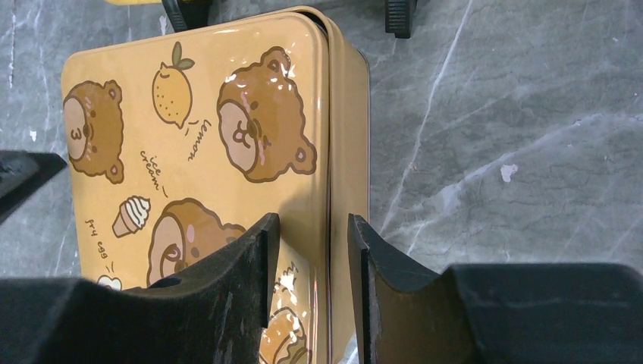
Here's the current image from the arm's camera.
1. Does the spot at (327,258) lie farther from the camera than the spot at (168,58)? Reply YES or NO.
NO
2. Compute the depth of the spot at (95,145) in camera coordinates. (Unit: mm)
About 202 mm
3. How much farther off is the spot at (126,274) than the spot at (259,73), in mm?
About 50 mm
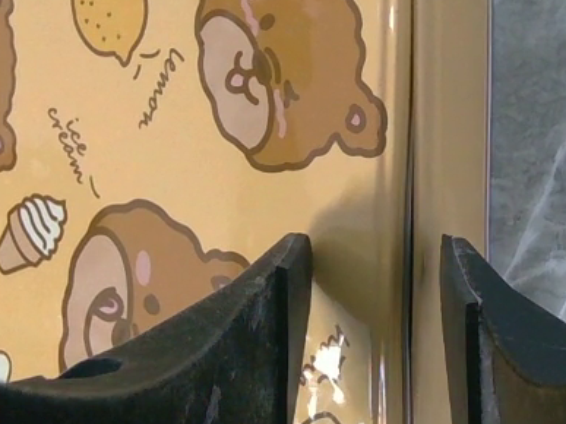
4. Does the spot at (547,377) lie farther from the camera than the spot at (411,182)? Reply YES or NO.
NO
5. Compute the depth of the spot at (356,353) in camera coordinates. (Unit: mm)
About 148 mm
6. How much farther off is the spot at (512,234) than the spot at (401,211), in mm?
About 48 mm
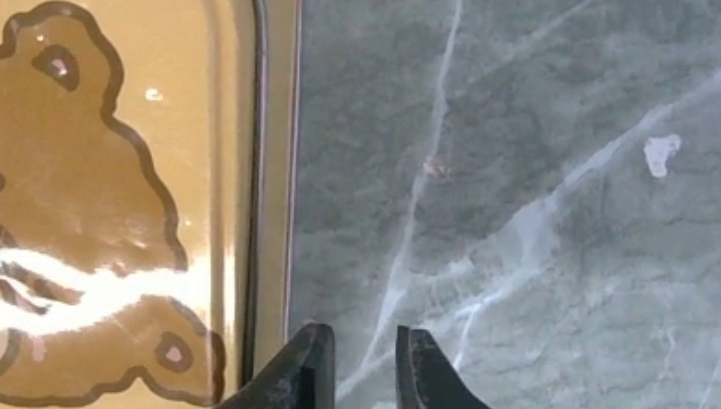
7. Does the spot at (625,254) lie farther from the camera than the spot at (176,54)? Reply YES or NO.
YES
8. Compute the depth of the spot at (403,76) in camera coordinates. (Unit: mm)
About 174 mm
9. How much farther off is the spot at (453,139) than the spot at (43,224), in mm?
About 60 mm
